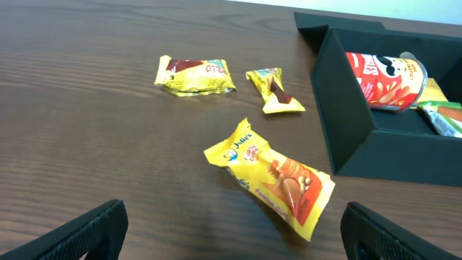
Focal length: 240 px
The yellow Apollo cake packet near (188, 78) measures 0.046 m across.
Comparing how far the box near (387, 146) and the yellow Apollo cake packet near (188, 78) are from the camera, the nearer is the box.
The true length of the yellow Apollo cake packet near (188, 78), not its pixel size, is 0.098 m.
